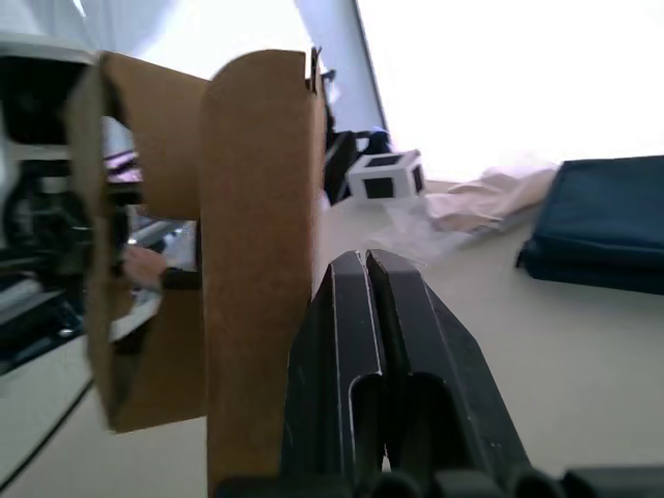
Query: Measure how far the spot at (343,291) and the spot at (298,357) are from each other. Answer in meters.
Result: 0.015 meters
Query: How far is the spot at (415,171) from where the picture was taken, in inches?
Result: 28.4 inches
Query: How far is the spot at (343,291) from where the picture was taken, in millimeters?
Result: 74 millimeters
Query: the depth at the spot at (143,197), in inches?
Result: 4.7 inches
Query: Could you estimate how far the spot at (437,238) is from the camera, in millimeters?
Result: 517 millimeters
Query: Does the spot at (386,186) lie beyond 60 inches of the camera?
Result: nope
